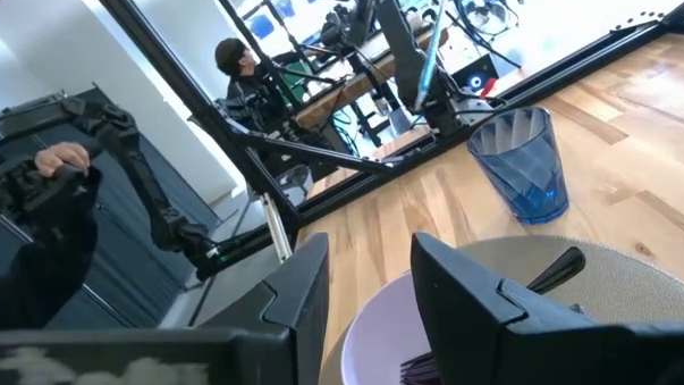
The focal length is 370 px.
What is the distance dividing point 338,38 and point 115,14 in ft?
3.721

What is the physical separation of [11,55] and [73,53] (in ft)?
1.461

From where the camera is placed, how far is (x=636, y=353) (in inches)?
1.46

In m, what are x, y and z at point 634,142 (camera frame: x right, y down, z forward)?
(0.350, -0.060, 0.436)

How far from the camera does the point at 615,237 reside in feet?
1.175

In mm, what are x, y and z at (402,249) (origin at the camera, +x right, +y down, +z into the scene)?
(86, 81, 532)

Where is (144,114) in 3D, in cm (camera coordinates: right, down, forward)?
(-191.3, -76.0, 356.8)

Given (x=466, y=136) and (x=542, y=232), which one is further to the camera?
(x=466, y=136)

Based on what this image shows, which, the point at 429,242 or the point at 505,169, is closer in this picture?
the point at 429,242

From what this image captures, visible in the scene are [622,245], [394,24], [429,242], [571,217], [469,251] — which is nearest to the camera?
[429,242]

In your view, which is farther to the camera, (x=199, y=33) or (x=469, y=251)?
(x=199, y=33)

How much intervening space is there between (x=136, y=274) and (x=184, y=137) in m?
1.468

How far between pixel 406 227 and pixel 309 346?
0.509 metres

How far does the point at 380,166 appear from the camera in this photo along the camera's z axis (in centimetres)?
71.1

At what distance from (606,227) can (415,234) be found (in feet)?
1.178

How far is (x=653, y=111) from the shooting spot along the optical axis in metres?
0.455

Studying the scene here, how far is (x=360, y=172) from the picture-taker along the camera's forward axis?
2.505 ft

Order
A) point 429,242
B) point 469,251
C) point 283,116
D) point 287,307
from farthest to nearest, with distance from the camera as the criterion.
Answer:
point 283,116 > point 469,251 > point 429,242 > point 287,307

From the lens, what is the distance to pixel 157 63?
24.47 inches

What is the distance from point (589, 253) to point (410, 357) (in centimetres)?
20.3

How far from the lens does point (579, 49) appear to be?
0.651 m

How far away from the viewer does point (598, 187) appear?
41.5 centimetres

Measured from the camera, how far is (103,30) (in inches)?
127.46
